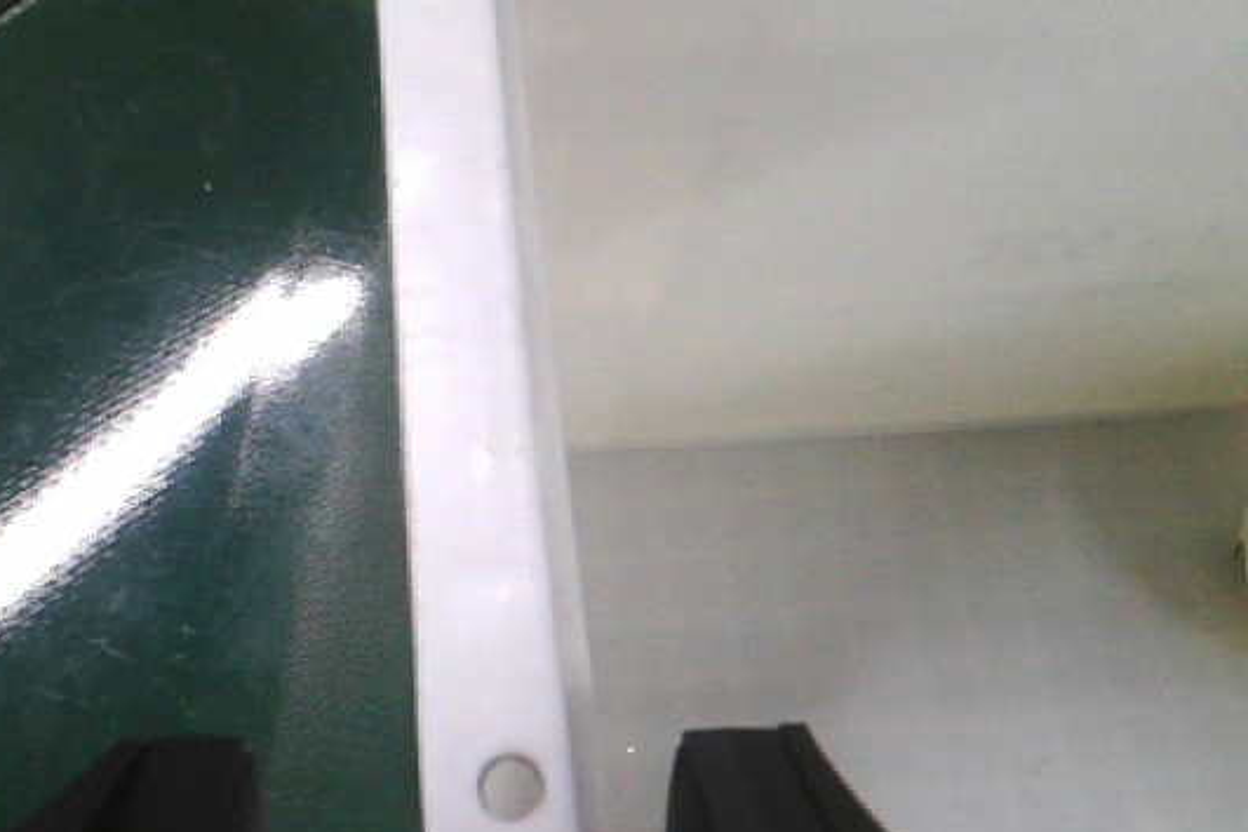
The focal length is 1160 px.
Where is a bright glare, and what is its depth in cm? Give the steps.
Position in the image: (59, 522)
Edges: (96, 437), (150, 500)
Size in the image = √((150 - 96)² + (500 - 437)²) = 83 px
Real size ≈ 2.8 cm
Depth = focal length · real size / size in the image = 1160 · 2.8 / 83 = 39.1 cm
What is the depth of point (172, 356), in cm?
37.8
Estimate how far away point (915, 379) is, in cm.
33.2
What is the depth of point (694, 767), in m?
0.10
